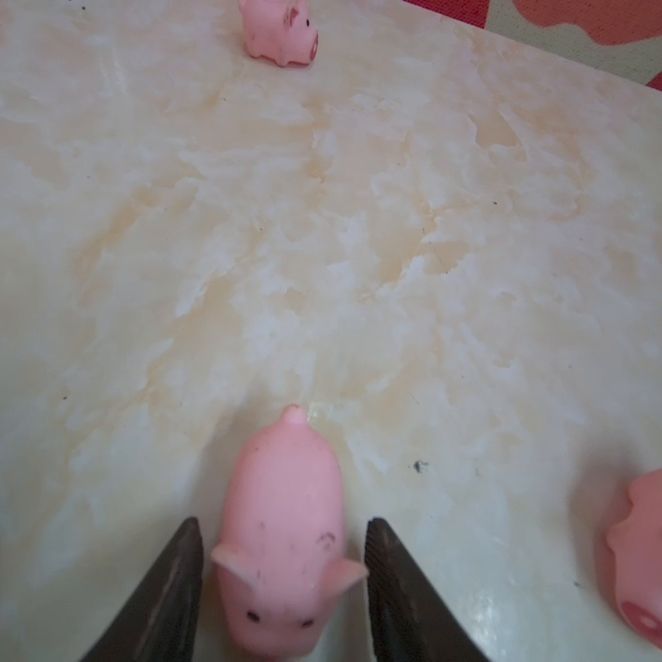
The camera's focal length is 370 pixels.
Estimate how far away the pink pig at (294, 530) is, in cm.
8.1
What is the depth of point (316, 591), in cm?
7.7
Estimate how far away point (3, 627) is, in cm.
8.7
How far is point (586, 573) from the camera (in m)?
0.108
